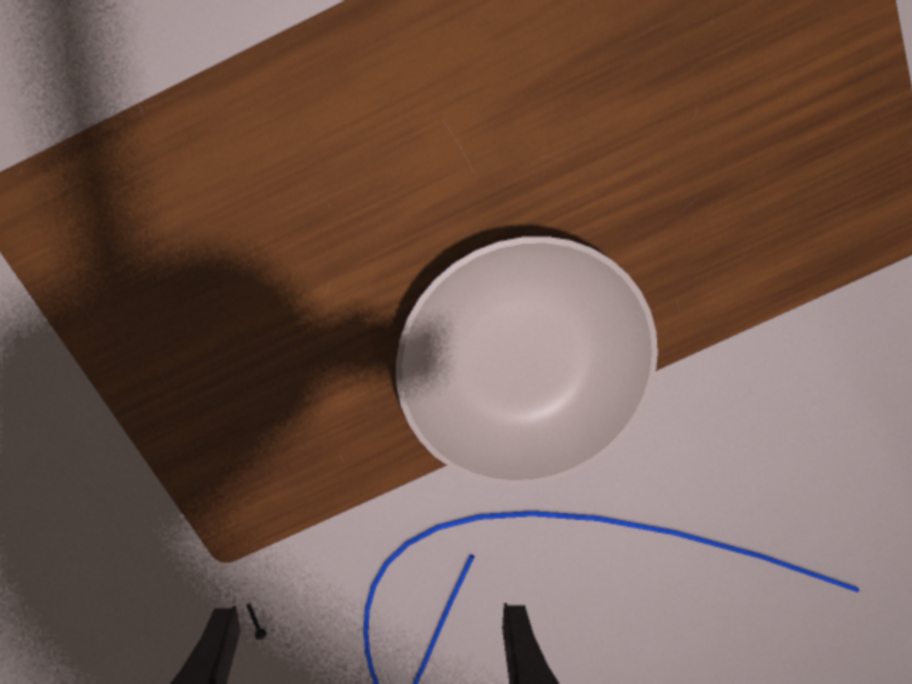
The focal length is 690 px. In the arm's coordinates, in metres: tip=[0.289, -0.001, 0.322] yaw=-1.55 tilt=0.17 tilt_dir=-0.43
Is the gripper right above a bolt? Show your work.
Bolt: at (258, 629)
Where the gripper would land: (365, 306)
Gap right in the picture ≈ -0.070 m
Gap up in the picture ≈ -0.201 m
Picture right, in the arm's axes = (cos(yaw), sin(yaw)) = (cos(-1.55), sin(-1.55)) = (0.021, -1.000)
Picture up, in the arm's axes = (-sin(yaw), cos(yaw)) = (1.000, 0.021)
Move = gap right · picture right + gap up · picture up = -0.070 · (0.021, -1.000) + (-0.201) · (1.000, 0.021) = (-0.202, 0.066) m
Target = tip + move = (0.289, -0.001) + (-0.202, 0.066) = (0.087, 0.065) m
Distance to move = √((-0.202)² + 0.066²) = 0.213 m
Lined up (within 0.02 m)? 0.213 ≥ 0.02, so no
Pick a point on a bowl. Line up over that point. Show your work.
Bowl: at (526, 361)
Where the gripper would land: (365, 306)
Gap right in the picture ≈ 0.086 m
Gap up in the picture ≈ -0.033 m
Picture right, in the arm's axes = (cos(yaw), sin(yaw)) = (cos(-1.55), sin(-1.55)) = (0.021, -1.000)
Picture up, in the arm's axes = (-sin(yaw), cos(yaw)) = (1.000, 0.021)
Move = gap right · picture right + gap up · picture up = 0.086 · (0.021, -1.000) + (-0.033) · (1.000, 0.021) = (-0.031, -0.087) m
Target = tip + move = (0.289, -0.001) + (-0.031, -0.087) = (0.258, -0.088) m
Distance to move = √((-0.031)² + (-0.087)²) = 0.092 m
Lined up to begin with (within 0.02 m)? 0.092 ≥ 0.02, so no
